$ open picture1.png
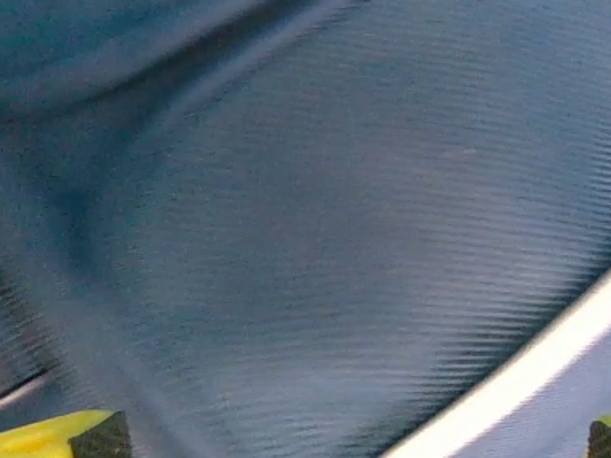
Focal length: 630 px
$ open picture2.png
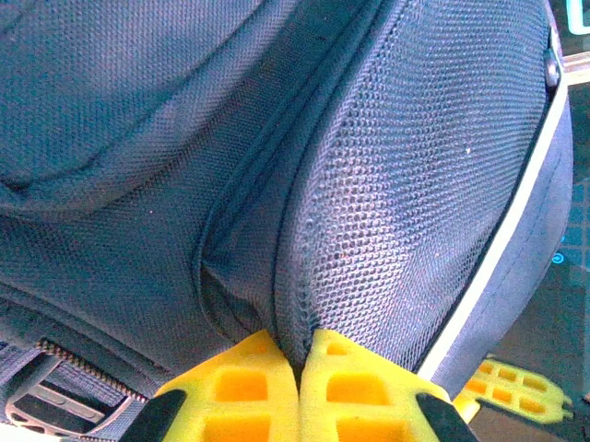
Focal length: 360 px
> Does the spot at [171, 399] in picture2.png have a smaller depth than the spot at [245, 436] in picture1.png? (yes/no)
yes
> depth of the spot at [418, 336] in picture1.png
roughly 14.9 centimeters
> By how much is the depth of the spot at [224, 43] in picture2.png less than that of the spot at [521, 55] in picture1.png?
7.2 centimeters
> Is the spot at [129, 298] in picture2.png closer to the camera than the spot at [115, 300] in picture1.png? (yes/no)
yes
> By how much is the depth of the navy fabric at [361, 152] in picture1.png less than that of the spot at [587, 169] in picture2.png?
47.0 centimeters
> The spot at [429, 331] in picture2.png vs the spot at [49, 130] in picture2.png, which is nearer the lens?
the spot at [49, 130] in picture2.png
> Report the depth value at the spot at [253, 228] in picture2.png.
roughly 8.5 centimeters
